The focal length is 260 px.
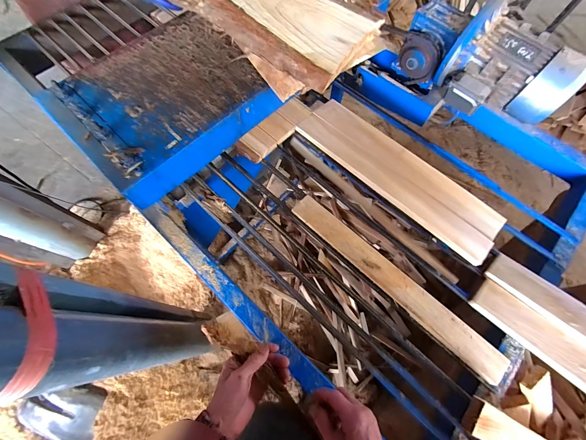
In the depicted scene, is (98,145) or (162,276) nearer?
(98,145)

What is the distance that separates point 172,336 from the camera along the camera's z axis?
0.675 m

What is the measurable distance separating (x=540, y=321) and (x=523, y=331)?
3.3 cm

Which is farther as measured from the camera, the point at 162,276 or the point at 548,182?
the point at 548,182

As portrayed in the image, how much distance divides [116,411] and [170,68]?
1.352m

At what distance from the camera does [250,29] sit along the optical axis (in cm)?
52.7

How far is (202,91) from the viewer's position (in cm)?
53.9

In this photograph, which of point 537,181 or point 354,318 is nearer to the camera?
point 354,318

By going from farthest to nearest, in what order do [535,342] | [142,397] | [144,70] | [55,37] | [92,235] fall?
[92,235], [142,397], [55,37], [144,70], [535,342]

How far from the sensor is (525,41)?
21.75 inches

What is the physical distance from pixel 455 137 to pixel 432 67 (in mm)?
1381

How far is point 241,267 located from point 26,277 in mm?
976

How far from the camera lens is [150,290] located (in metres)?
1.392

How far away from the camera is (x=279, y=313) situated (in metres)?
1.274

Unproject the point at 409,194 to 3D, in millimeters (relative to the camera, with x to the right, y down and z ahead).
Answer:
(280, -60, 628)

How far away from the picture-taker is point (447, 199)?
60.4 centimetres

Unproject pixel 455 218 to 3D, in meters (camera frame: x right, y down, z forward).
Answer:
(0.365, -0.004, 0.590)

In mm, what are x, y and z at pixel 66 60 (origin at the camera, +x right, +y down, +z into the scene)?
(-720, -508, 834)

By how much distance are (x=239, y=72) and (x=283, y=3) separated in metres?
0.154

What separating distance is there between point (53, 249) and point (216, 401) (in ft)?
4.054

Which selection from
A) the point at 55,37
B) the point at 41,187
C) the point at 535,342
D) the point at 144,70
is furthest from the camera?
the point at 41,187

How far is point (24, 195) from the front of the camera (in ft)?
3.058

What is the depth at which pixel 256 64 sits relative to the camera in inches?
21.58
